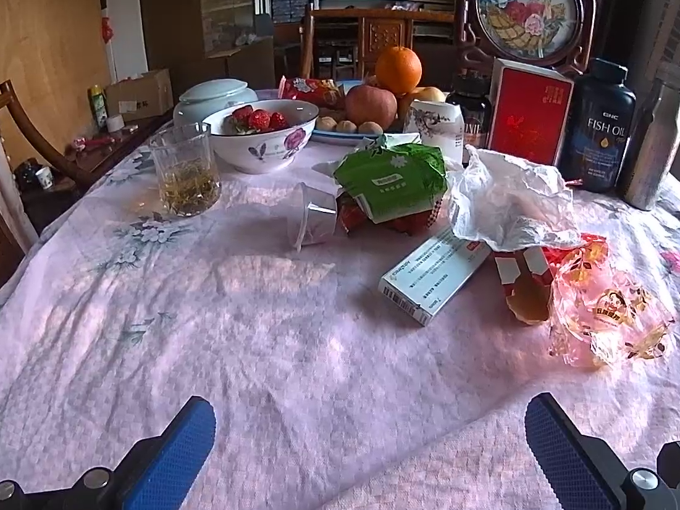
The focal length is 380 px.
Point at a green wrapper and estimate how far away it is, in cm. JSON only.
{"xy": [391, 177], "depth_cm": 29.5}
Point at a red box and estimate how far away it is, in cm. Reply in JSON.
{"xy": [533, 112], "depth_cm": 40.9}
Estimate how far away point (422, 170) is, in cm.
28.6
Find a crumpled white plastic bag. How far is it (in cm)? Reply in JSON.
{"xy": [512, 199], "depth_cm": 31.8}
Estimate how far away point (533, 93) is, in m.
0.39
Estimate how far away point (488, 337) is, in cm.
26.1
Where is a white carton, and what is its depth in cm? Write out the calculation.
Location: (435, 270)
Edges: (413, 250), (458, 290)
Span in pixels = sqrt((458 - 413)^2 + (290 - 250)^2) = 60 px
Real span ≈ 4.6 cm
Depth = focal length * real span / span in pixels = 380 * 4.6 / 60 = 29.1 cm
